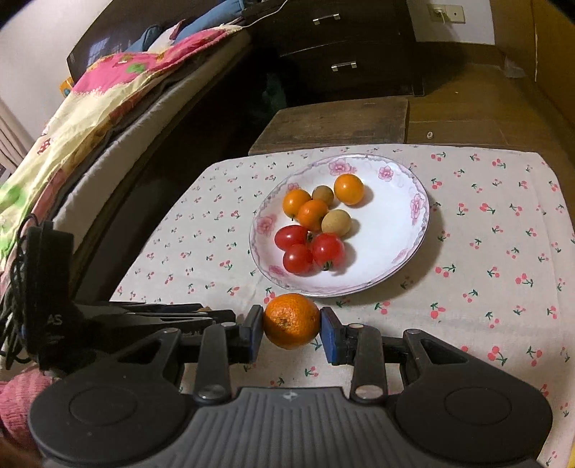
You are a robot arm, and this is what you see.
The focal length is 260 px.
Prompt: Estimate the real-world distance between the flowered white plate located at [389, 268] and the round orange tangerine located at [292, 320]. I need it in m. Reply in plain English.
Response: Around 0.109 metres.

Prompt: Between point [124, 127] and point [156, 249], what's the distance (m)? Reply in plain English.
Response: Close to 0.275 metres.

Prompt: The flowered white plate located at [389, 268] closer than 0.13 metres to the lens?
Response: Nope

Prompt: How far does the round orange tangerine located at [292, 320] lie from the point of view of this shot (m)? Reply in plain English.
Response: The depth is 0.130 metres.

